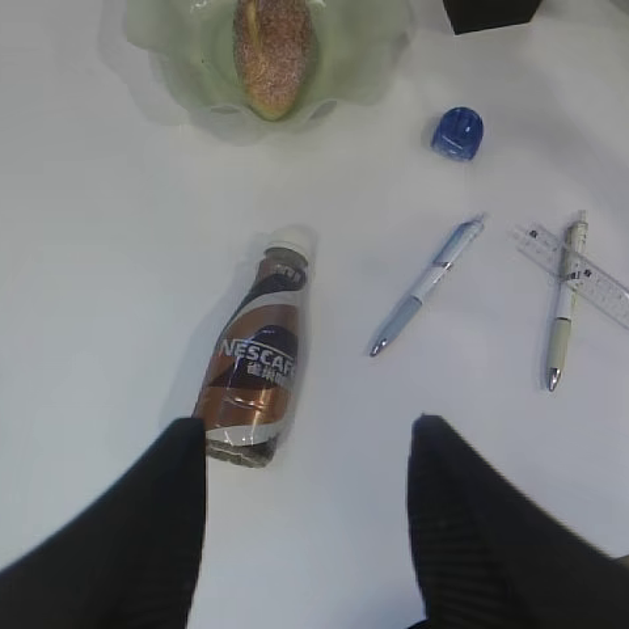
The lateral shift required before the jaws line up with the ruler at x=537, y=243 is 18.3 cm to the right.
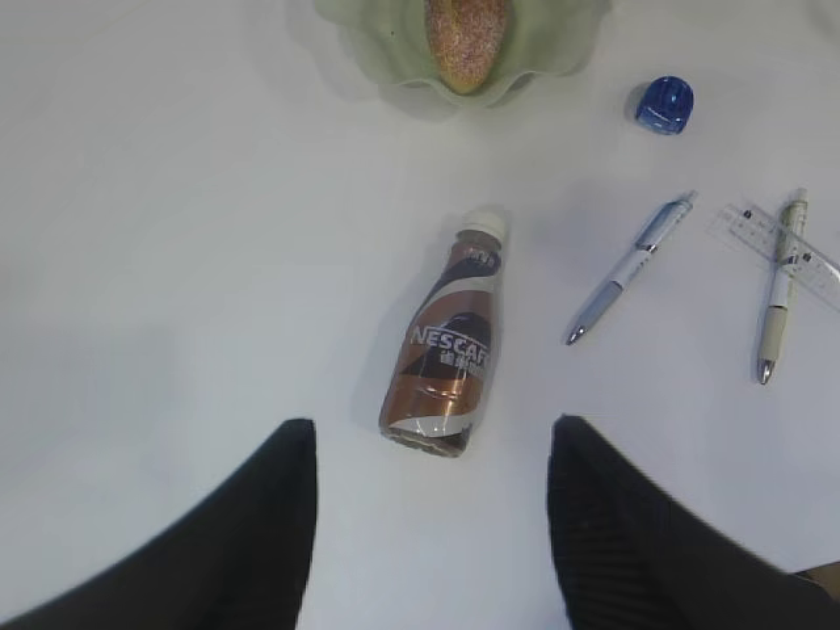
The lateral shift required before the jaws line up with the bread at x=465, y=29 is 2.6 cm to the right.
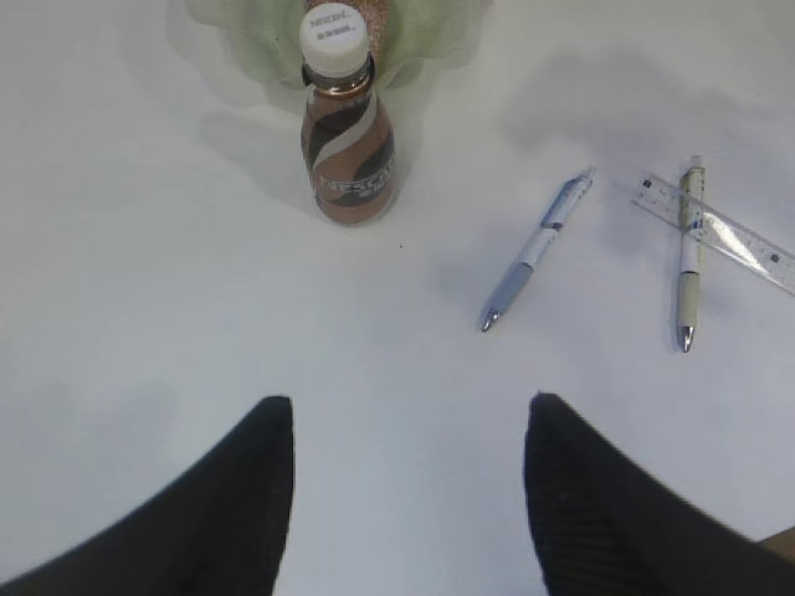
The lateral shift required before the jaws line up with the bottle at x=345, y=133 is 3.3 cm to the left.
